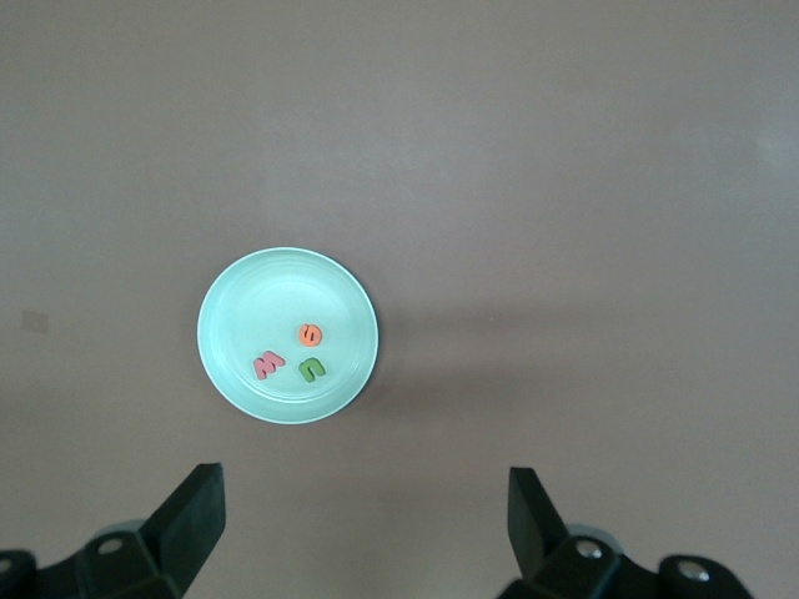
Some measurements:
Input: sideways offset the blue plate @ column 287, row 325 vs gripper
Measure in mm. Reply in plain English.
Output: The TCP must translate sideways to align with the blue plate, by 116 mm left.
Input: What forward advance puts the fingertips level with the blue plate, in mm? Reply in plain English.
Output: For the fingertips to be even with the blue plate, the arm must advance 387 mm.
